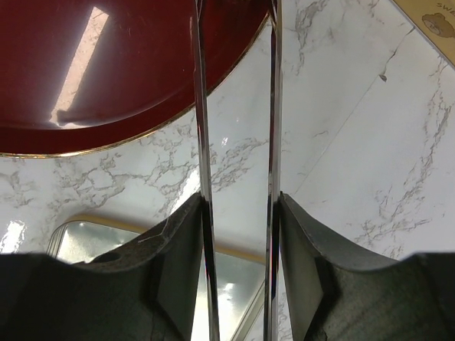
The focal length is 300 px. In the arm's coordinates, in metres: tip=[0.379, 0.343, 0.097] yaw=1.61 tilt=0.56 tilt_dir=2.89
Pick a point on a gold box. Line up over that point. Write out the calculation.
Gold box: at (438, 1)
Where the gripper would land: (221, 149)
Offset right in the image ~ 0.128 m
Offset up in the image ~ 0.098 m
Image right, in the arm's axes = (cos(yaw), sin(yaw)) = (cos(1.61), sin(1.61)) = (-0.039, 0.999)
Image up, in the arm's axes = (-sin(yaw), cos(yaw)) = (-0.999, -0.039)
Move = offset right * image right + offset up * image up = 0.128 * (-0.039, 0.999) + 0.098 * (-0.999, -0.039) = (-0.103, 0.124) m
New position = tip + move = (0.379, 0.343) + (-0.103, 0.124) = (0.276, 0.467) m
Length of the move = sqrt((-0.103)**2 + 0.124**2) = 0.161 m
Lined up before moving (within 0.02 m)? 0.161 >= 0.02, so no
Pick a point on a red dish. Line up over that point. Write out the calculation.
Red dish: at (97, 64)
Where the gripper would land: (221, 149)
Offset right in the image ~ -0.077 m
Offset up in the image ~ 0.064 m
Image right, in the arm's axes = (cos(yaw), sin(yaw)) = (cos(1.61), sin(1.61)) = (-0.039, 0.999)
Image up, in the arm's axes = (-sin(yaw), cos(yaw)) = (-0.999, -0.039)
Move = offset right * image right + offset up * image up = -0.077 * (-0.039, 0.999) + 0.064 * (-0.999, -0.039) = (-0.061, -0.079) m
New position = tip + move = (0.379, 0.343) + (-0.061, -0.079) = (0.318, 0.264) m
Length of the move = sqrt((-0.061)**2 + (-0.079)**2) = 0.100 m
Lined up before moving (within 0.02 m)? 0.100 >= 0.02, so no
